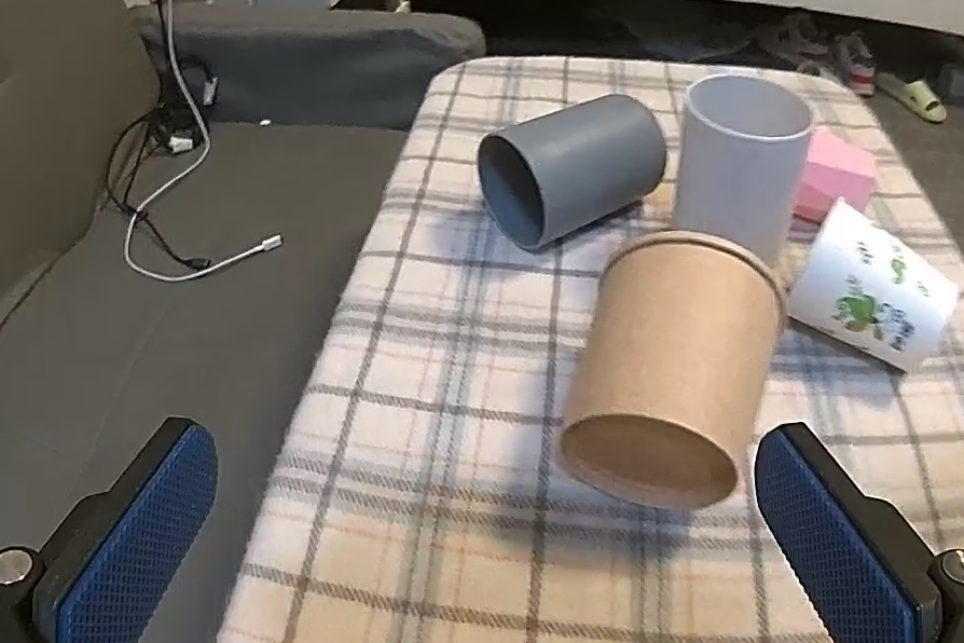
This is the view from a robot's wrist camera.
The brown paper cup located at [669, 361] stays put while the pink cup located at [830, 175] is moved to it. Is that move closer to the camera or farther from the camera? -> closer
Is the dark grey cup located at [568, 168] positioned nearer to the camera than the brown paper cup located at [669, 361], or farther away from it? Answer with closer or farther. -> farther
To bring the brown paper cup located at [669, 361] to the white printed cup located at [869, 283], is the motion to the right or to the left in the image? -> right
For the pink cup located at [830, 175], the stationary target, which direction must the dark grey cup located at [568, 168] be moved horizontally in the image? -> right
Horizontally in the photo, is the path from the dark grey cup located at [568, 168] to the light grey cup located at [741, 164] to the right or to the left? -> right
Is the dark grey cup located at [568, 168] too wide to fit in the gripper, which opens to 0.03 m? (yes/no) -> yes
